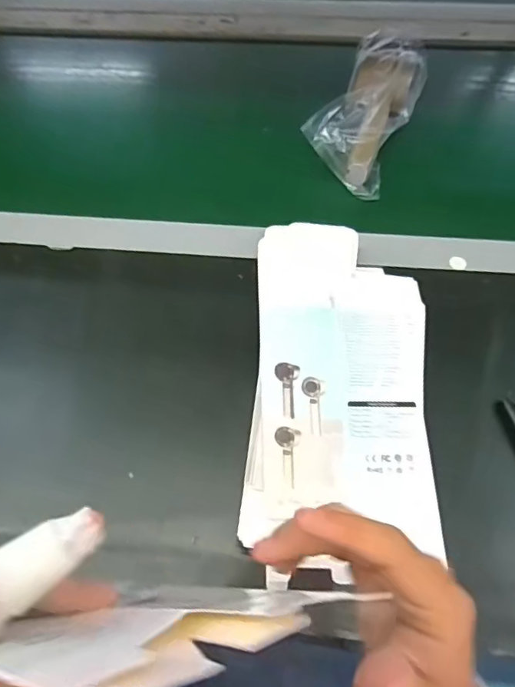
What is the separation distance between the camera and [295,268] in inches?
17.42

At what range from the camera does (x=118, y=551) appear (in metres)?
0.370

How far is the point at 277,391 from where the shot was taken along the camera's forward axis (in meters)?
0.396

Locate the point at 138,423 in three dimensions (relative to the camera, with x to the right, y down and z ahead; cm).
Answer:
(-9.9, 6.5, 42.4)

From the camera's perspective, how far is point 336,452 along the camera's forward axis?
1.240ft

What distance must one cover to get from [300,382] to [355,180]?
248 mm

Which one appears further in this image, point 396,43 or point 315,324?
point 396,43

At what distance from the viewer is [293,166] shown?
0.584 meters

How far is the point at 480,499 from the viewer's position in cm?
41.6

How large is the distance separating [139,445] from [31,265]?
0.209 metres

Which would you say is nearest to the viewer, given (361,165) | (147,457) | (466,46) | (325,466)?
(325,466)

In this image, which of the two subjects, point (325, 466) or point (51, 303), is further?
point (51, 303)

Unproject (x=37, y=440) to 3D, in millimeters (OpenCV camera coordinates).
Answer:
(-175, 76, 399)

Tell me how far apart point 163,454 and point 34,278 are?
21.2cm

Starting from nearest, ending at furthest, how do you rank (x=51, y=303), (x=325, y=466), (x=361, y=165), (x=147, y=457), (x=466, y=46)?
(x=325, y=466), (x=147, y=457), (x=51, y=303), (x=361, y=165), (x=466, y=46)

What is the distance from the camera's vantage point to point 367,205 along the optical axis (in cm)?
57.6

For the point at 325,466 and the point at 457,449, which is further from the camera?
the point at 457,449

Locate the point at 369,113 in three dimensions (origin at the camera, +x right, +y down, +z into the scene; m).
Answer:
(0.112, -0.236, 0.540)

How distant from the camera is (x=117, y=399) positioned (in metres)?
0.428

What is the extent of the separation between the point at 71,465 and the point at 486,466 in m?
0.317

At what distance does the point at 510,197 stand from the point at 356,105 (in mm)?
187

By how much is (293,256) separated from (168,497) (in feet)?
0.727

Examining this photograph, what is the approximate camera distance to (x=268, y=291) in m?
0.432
